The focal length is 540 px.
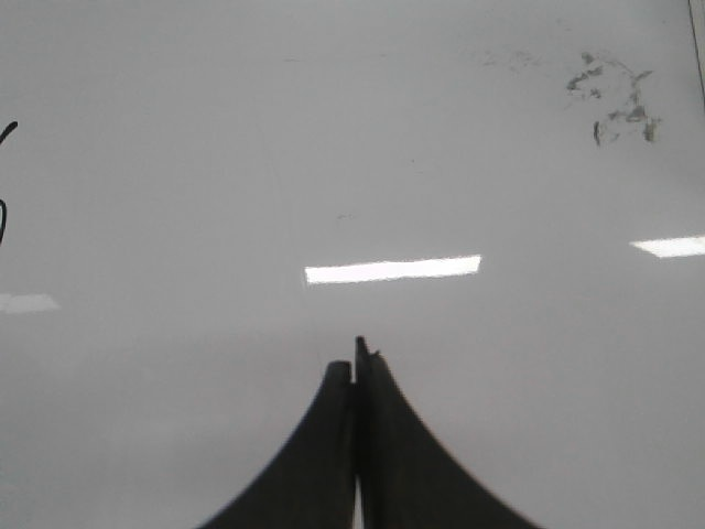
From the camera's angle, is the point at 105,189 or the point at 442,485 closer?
the point at 442,485

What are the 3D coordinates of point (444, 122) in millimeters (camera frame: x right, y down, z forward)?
(58, -78, 329)

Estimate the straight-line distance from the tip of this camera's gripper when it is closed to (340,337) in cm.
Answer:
20.0

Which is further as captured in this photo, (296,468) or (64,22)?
(64,22)

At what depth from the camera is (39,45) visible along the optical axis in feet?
1.094

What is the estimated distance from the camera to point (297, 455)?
77 mm

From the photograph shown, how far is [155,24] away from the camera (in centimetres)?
33.4

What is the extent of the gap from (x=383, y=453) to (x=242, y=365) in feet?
0.818

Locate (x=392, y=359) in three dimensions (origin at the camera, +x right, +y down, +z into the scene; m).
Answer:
(0.025, 0.063, 0.314)

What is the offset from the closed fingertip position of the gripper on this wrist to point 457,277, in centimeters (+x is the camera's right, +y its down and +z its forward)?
(6.1, -1.7, 20.2)

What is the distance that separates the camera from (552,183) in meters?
0.325

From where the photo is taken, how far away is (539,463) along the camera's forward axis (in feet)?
1.007

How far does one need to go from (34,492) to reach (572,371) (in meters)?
0.313

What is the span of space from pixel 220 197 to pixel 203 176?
0.017 metres

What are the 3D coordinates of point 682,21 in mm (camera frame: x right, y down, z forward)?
(204, -141, 334)

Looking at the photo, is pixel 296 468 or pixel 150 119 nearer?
pixel 296 468

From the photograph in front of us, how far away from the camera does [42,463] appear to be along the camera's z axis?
12.23 inches

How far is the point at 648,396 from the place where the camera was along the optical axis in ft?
1.018

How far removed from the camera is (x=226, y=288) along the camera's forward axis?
31.9 centimetres

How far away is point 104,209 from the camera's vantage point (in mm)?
325

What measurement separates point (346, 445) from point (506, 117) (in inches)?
11.33

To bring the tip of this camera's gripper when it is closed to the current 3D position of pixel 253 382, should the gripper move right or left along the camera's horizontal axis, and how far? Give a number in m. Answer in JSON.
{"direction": "left", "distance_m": 0.058}

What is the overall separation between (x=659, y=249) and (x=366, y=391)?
0.287 metres

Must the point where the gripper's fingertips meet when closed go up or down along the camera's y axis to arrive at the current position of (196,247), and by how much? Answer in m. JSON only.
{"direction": "up", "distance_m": 0.035}

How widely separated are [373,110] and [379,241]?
0.080 m
